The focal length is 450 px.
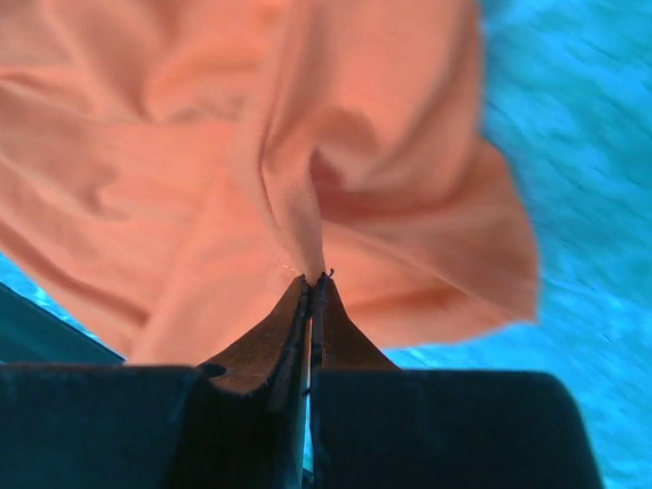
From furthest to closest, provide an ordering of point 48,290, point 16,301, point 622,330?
point 16,301 > point 48,290 > point 622,330

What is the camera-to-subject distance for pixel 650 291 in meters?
0.19

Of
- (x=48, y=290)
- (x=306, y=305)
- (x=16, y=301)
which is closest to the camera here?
(x=306, y=305)

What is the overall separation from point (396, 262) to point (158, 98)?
125mm

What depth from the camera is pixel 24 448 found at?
0.102ft

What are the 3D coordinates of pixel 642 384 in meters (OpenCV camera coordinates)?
(0.160, 0.071, 0.225)

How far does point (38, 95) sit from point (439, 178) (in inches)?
6.57

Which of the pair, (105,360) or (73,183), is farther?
(105,360)

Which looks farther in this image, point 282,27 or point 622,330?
point 622,330

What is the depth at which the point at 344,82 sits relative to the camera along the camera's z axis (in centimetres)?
15.8

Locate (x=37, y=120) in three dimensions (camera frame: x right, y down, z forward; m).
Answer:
(-0.126, -0.054, 0.194)

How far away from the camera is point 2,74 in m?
0.18

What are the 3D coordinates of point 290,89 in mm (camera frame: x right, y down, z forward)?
(-13, -55, 158)

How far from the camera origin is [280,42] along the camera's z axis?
153 millimetres

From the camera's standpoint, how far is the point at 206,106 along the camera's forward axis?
0.17m

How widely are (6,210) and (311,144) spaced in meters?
0.19

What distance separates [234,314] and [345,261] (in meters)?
0.08

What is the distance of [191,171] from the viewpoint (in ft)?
0.69

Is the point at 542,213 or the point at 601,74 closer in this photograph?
the point at 601,74

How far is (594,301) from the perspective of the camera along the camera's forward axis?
200mm

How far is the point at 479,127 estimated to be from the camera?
0.16 meters

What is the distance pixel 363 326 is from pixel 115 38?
17.3 cm

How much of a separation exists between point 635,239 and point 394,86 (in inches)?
4.50
